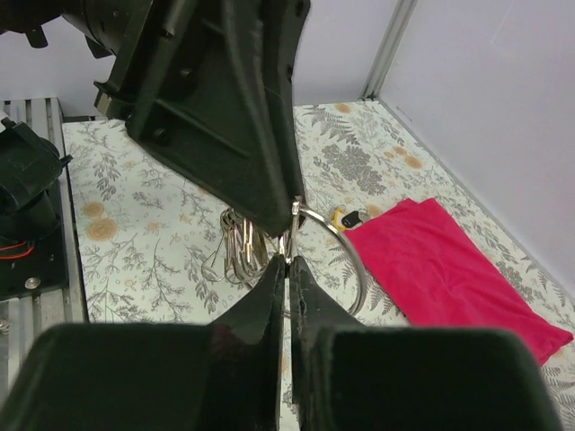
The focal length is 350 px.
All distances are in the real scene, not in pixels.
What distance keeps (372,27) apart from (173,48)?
31.45 inches

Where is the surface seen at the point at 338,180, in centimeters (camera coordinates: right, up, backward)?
(8.9, 7.2, -66.0)

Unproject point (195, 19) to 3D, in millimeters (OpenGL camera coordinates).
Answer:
(-39, 81, -141)

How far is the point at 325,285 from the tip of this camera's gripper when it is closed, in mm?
366

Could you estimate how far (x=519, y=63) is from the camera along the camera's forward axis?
617mm

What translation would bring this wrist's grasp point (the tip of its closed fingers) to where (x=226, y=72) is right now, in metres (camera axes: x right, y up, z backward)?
(-0.027, 0.082, -0.001)

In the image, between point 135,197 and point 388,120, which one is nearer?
point 135,197

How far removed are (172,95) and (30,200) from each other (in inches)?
12.67

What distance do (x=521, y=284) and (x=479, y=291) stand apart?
0.11m

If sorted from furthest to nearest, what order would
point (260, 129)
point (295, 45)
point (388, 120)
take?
point (388, 120), point (295, 45), point (260, 129)

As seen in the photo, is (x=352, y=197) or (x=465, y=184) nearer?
(x=352, y=197)

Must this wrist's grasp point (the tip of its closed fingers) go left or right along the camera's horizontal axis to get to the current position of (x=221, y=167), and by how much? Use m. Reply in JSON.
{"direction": "left", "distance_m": 0.030}

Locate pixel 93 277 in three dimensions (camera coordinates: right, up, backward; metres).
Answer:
(-0.247, -0.072, -0.438)

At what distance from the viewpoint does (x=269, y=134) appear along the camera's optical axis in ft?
0.49

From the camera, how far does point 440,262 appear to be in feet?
1.83

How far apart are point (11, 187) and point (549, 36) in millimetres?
784

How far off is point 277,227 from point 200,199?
43.1 centimetres

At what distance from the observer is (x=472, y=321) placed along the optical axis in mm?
498

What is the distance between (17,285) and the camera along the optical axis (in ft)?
1.31

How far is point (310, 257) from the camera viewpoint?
20.93 inches

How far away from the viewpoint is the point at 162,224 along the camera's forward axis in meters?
0.51

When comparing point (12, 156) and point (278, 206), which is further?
point (12, 156)

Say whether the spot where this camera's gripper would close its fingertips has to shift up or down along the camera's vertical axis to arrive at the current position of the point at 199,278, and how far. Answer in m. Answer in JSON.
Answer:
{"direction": "down", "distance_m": 0.060}

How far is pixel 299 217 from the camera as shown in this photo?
0.530 ft

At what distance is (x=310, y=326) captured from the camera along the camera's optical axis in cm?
7.6

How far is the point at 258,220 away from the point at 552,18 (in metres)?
0.68

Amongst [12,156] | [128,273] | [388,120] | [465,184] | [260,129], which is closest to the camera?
[260,129]
